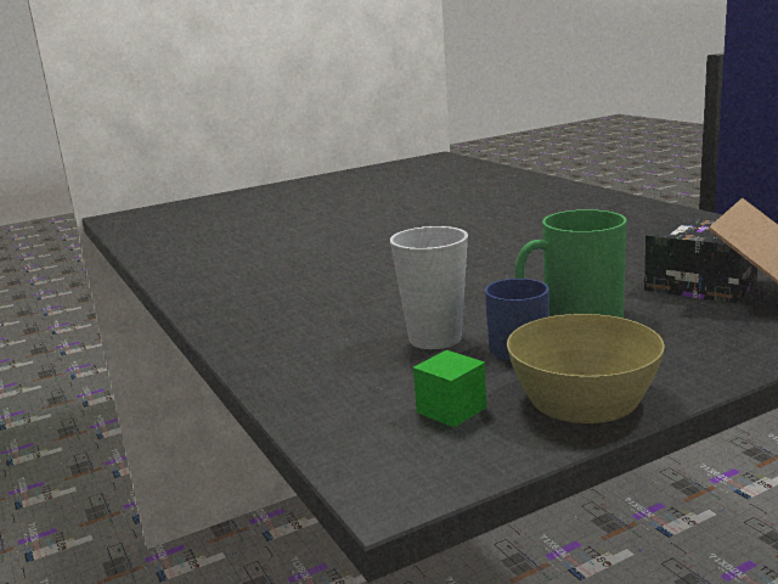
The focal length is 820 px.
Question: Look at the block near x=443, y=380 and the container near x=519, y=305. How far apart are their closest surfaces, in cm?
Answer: About 8.7 cm.

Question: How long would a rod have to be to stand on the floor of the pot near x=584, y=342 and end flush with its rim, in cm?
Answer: About 5.1 cm.

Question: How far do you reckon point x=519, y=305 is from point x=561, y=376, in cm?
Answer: About 14.3 cm.

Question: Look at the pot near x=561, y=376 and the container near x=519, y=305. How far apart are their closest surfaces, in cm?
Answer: About 2.4 cm.

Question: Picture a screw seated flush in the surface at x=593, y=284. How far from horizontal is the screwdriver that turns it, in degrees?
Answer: About 1°.

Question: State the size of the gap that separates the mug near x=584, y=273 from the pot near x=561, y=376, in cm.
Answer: About 8.4 cm.

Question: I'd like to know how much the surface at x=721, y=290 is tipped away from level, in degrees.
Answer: About 90°.

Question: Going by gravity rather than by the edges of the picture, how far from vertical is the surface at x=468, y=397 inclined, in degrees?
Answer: About 0°.

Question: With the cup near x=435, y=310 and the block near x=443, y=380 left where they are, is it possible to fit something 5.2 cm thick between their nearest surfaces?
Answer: Yes.

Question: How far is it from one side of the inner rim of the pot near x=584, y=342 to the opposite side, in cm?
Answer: About 13.0 cm.

